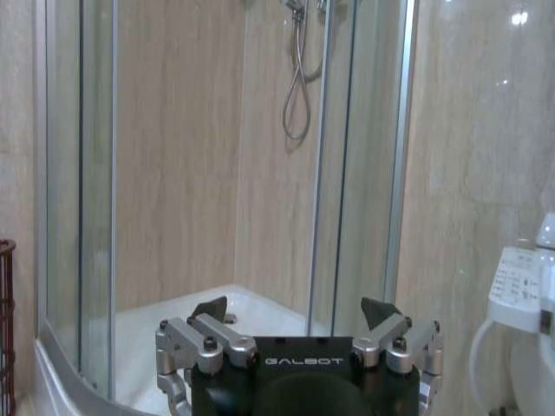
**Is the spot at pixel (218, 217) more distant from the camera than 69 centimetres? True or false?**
True.

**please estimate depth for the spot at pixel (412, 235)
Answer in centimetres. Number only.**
87.5

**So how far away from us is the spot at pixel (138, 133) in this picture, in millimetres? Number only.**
996

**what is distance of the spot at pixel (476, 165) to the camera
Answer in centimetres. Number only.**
77.5

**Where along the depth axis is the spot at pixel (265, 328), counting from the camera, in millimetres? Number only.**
1124

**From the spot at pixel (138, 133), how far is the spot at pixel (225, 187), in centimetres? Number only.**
40.6

